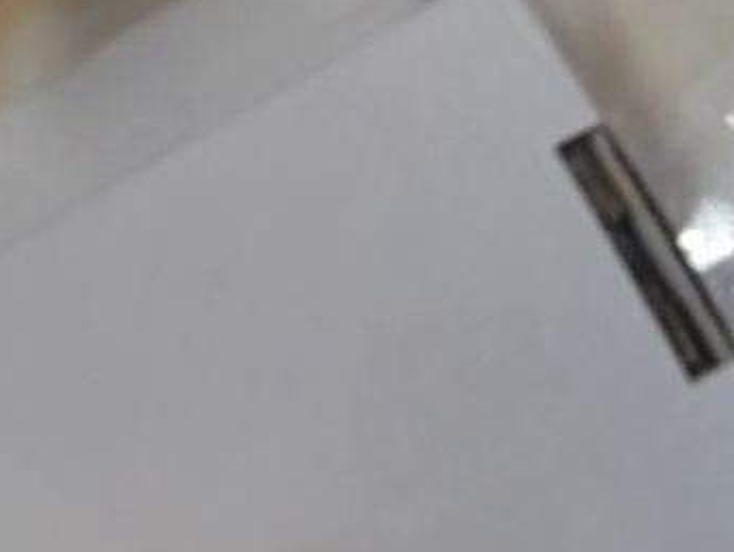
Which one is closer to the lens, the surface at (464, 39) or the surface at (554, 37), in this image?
The surface at (464, 39).

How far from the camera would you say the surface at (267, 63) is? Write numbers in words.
Fifteen centimetres.

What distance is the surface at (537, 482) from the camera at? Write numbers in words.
Twelve centimetres.

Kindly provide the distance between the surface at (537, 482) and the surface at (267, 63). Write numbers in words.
Seven centimetres.

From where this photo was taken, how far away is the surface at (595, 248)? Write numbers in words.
Twelve centimetres.

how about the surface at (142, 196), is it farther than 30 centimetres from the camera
No.

